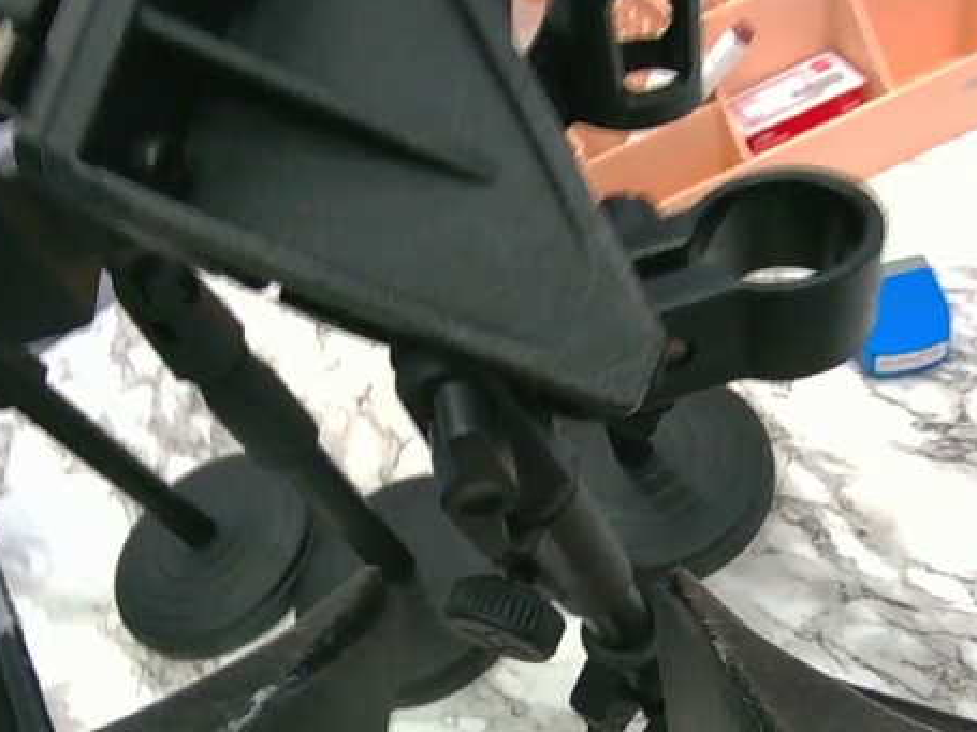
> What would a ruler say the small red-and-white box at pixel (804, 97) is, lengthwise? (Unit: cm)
It's 6.8 centimetres long.
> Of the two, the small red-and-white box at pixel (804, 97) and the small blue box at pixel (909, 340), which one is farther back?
The farther one is the small red-and-white box.
